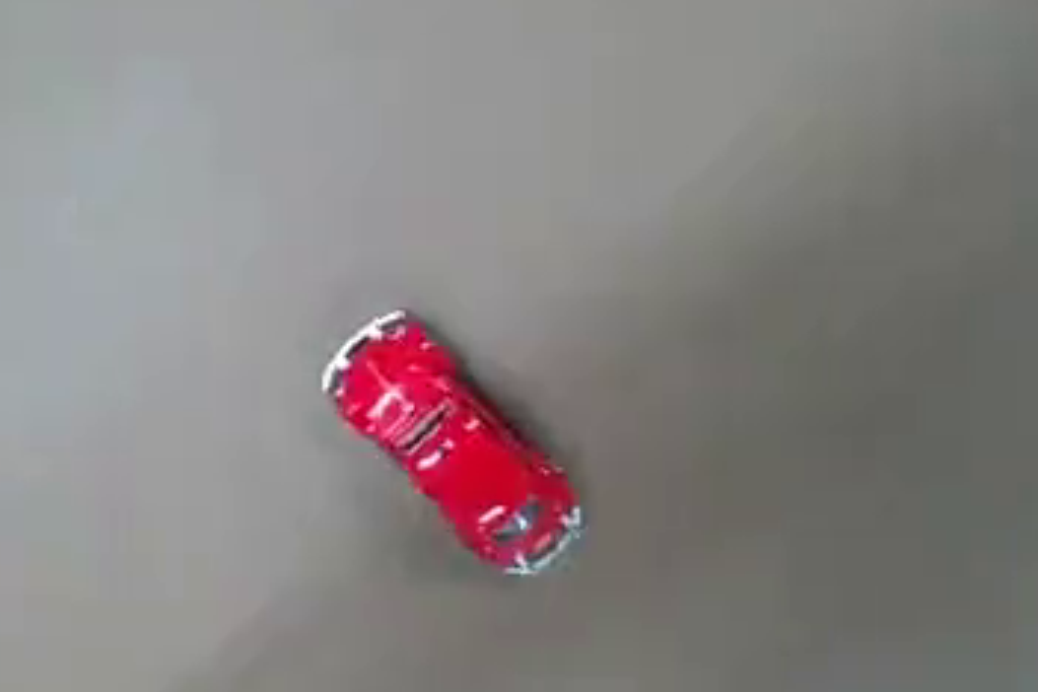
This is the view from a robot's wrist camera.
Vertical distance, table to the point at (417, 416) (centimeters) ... 3
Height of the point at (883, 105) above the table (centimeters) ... 0
